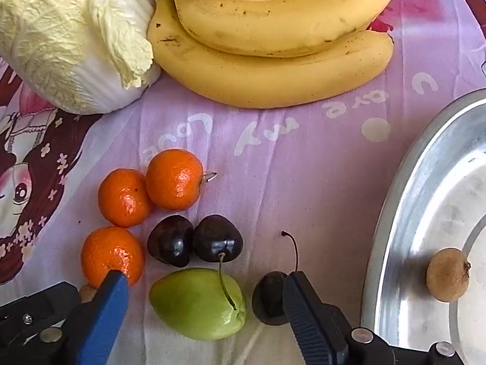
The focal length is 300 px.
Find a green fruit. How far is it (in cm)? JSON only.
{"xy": [190, 300], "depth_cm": 14.4}
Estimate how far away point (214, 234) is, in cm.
16.1
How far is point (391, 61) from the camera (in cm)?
17.2
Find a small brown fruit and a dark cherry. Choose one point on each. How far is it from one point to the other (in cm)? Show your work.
Small brown fruit: pixel (448, 269), depth ≈ 10.6 cm
Dark cherry: pixel (168, 240), depth ≈ 16.7 cm
Difference in the image plane ≈ 13.6 cm
Depth difference = 16.7 − 10.6 = 6.1 cm
Total distance = √(difference in the image plane² + depth difference²) = √(13.6² + 6.1²) = 14.9 cm
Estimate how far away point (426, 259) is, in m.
0.13
